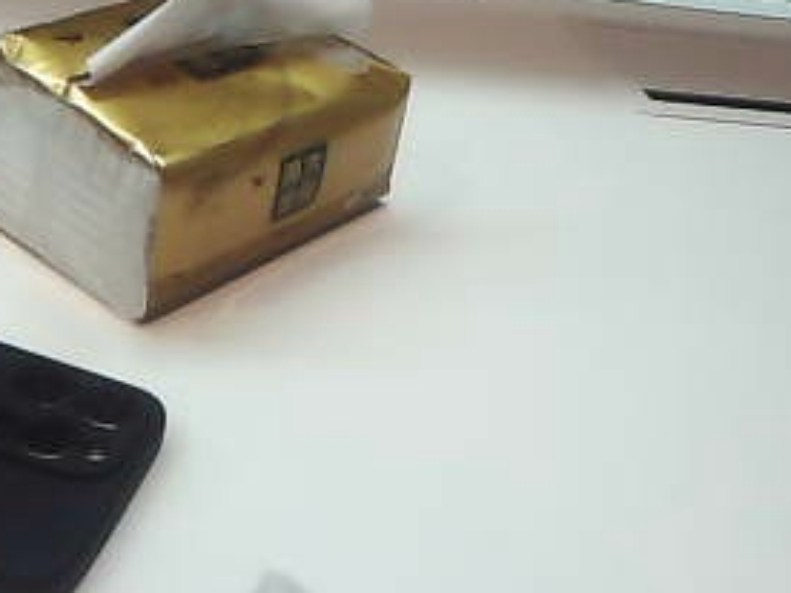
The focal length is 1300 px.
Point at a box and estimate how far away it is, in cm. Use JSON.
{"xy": [176, 156], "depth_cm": 38.9}
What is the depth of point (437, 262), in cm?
48.0
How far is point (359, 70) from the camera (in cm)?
46.7
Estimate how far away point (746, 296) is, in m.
0.50
